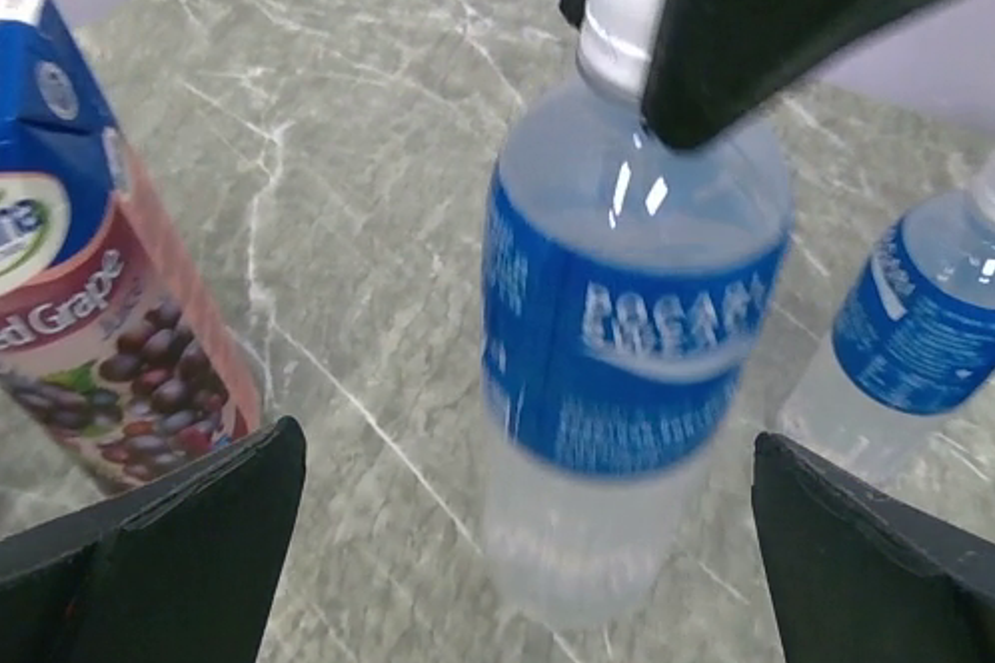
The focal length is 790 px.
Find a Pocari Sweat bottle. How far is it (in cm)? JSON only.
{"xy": [632, 250], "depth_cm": 13.6}
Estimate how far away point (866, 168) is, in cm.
54.4
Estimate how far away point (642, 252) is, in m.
0.136
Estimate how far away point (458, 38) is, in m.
0.597
